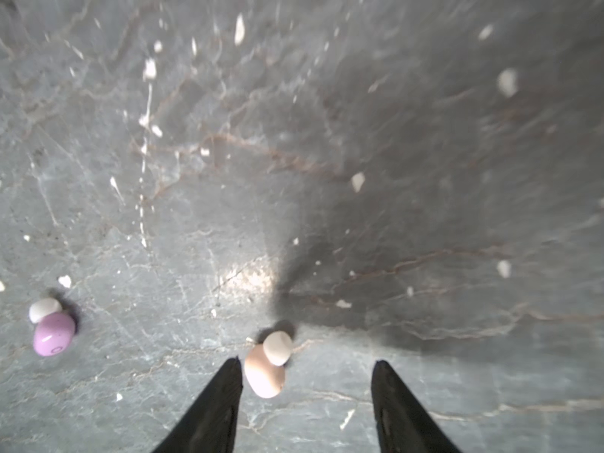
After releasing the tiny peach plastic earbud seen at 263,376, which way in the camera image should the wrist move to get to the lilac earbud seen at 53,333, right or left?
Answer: left
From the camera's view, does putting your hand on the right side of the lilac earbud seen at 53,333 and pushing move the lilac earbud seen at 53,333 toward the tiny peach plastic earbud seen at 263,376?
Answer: no
